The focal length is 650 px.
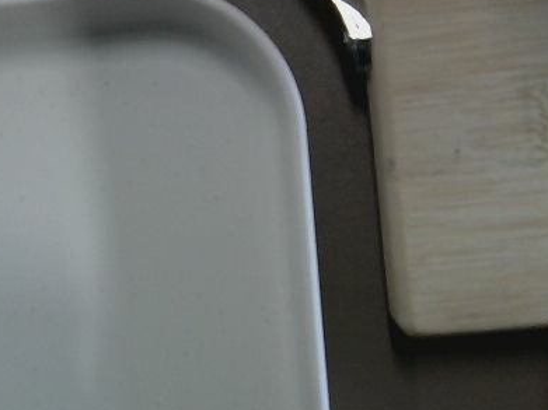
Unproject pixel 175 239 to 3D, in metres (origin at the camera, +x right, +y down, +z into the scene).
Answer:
(-0.023, 0.008, 0.154)

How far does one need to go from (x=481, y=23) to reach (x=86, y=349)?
116 millimetres

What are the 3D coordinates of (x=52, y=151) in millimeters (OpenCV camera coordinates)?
(-53, -13, 152)

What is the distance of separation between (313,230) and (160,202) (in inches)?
1.44

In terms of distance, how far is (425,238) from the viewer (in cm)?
14.0

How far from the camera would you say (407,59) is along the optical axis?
0.137m

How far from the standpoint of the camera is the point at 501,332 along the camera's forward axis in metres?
0.155

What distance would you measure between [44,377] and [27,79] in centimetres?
7.2

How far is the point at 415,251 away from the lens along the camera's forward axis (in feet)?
0.459

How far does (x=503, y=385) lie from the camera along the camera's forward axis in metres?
0.157

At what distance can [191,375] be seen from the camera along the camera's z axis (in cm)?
15.6

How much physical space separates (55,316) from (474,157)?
103 mm

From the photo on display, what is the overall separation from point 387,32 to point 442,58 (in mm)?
13

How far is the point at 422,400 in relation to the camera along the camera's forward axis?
0.157 m

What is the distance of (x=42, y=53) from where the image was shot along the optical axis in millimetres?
151

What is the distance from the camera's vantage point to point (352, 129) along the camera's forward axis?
153 mm

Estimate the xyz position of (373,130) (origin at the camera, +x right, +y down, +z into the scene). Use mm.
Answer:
(22, -17, 144)

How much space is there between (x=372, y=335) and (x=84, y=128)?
84 millimetres
